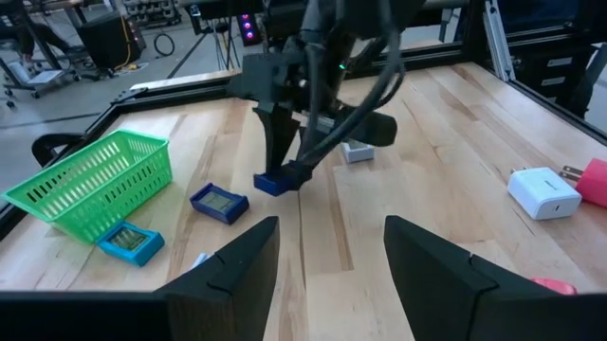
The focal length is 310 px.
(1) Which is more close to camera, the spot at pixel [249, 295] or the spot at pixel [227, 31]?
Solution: the spot at pixel [249, 295]
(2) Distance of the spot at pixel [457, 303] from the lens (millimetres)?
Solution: 65 millimeters
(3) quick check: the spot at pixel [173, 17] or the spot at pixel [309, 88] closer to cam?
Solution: the spot at pixel [309, 88]
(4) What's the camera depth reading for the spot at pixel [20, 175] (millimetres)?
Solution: 2219 millimeters
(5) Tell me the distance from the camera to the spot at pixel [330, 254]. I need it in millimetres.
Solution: 287 millimeters
